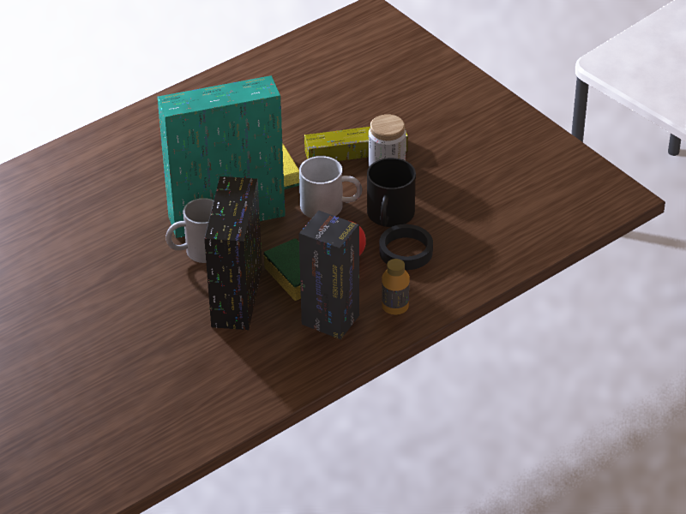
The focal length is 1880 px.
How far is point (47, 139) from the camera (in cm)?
465.2
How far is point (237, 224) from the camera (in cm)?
309.3
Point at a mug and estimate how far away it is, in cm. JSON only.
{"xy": [391, 192], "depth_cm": 334.0}
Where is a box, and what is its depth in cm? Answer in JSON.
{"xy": [329, 274], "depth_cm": 309.5}
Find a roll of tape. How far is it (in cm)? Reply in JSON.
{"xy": [406, 233], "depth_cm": 336.7}
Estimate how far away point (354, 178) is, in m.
3.383
